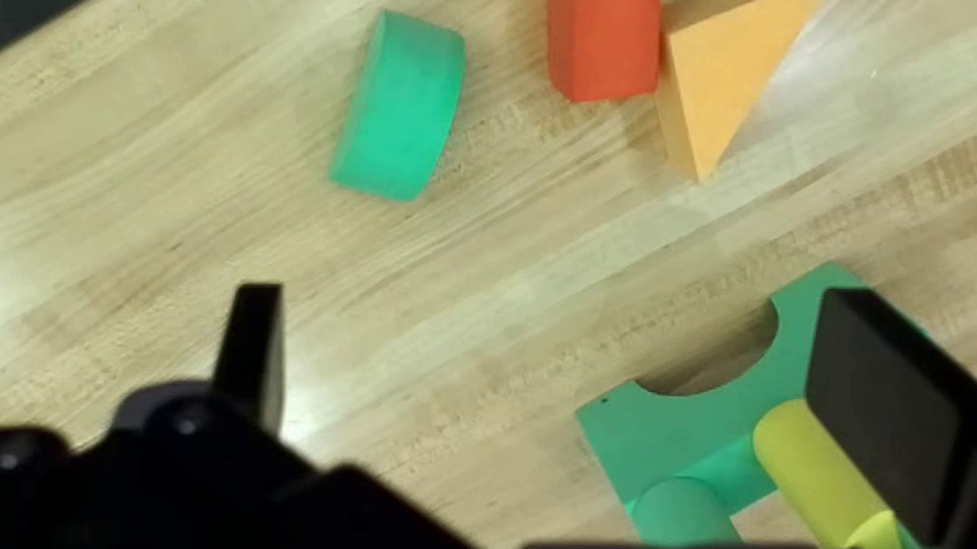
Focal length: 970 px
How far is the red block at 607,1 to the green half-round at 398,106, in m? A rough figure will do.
Around 0.09 meters
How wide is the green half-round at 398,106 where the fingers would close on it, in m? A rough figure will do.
Around 0.04 meters
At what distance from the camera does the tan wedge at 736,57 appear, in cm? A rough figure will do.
Around 40 centimeters
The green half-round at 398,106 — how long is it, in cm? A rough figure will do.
Around 8 centimeters
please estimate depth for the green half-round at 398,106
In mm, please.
Around 393 millimeters
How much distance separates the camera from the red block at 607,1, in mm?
Around 384 millimeters
